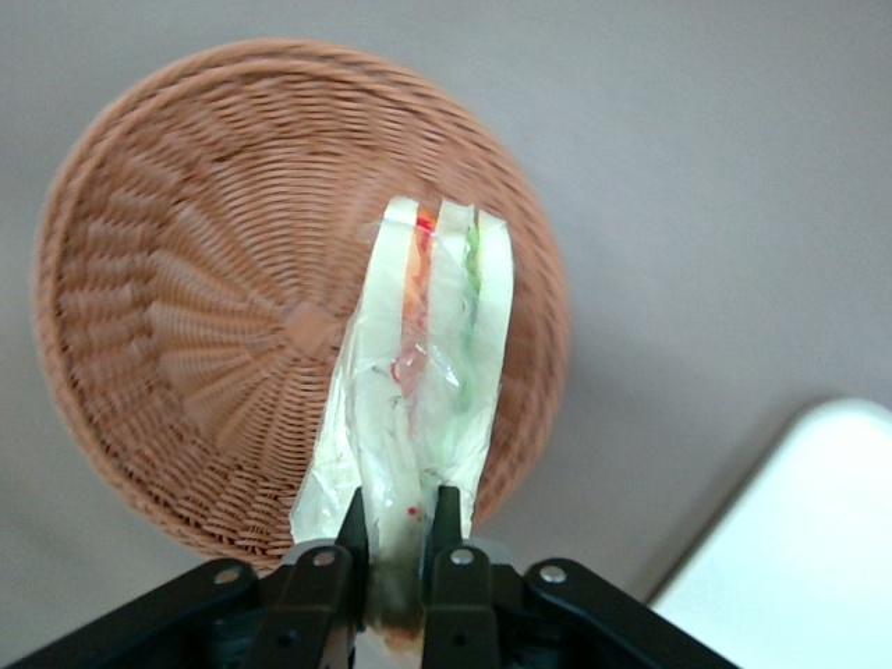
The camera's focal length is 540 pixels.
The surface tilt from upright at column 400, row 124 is 33 deg.
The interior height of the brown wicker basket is 4.5 centimetres.
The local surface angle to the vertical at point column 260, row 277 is 89 deg.
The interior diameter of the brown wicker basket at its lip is 26.7 centimetres.
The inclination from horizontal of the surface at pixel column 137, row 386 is 56 deg.
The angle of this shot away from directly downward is 12 deg.
